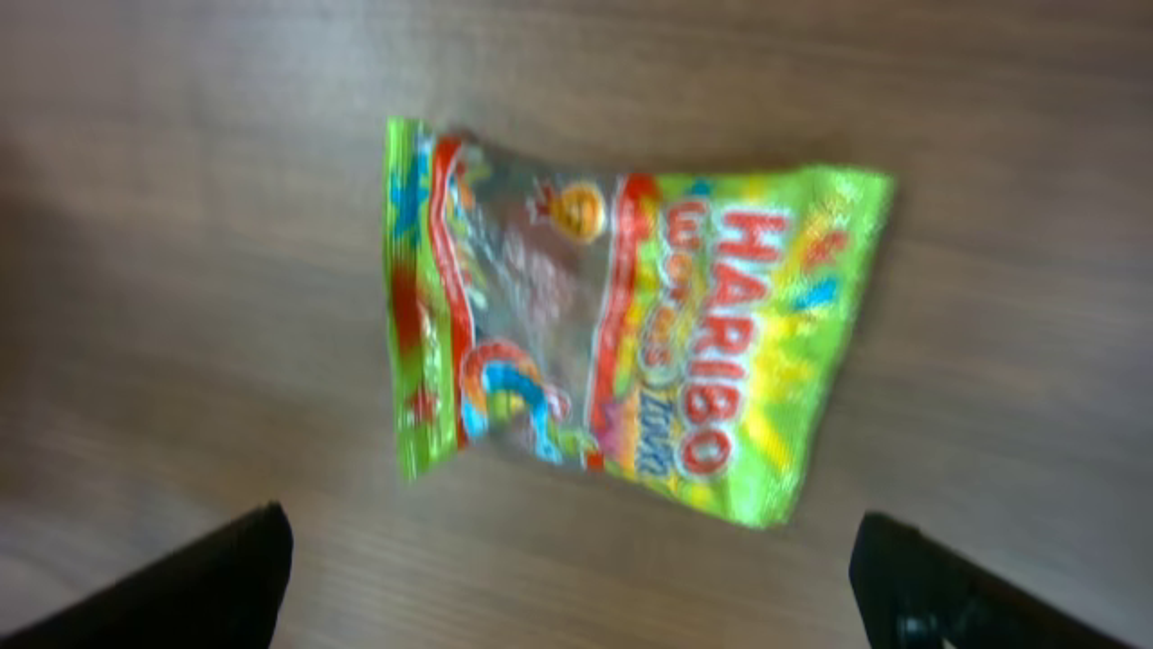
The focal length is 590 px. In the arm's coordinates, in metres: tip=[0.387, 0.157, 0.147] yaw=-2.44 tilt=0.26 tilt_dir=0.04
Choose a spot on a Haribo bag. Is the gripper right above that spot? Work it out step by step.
Haribo bag: pixel (622, 305)
Going straight down, the gripper lands at: (649, 310)
Offset right in the image ≈ -0.011 m
Offset up in the image ≈ 0.000 m
Image right, in the arm's axes = (cos(yaw), sin(yaw)) = (cos(-2.44), sin(-2.44)) = (-0.764, -0.645)
Image up, in the arm's axes = (-sin(yaw), cos(yaw)) = (0.645, -0.764)
Move = offset right × image right + offset up × image up = -0.011 × (-0.764, -0.645) + 0.000 × (0.645, -0.764) = (0.008, 0.007) m
Goal = tip + move = (0.387, 0.157) + (0.008, 0.007) = (0.395, 0.164) m
Length of the move = √(0.008² + 0.007²) = 0.011 m
Lined up (within 0.02 m)? 0.011 < 0.02, so yes
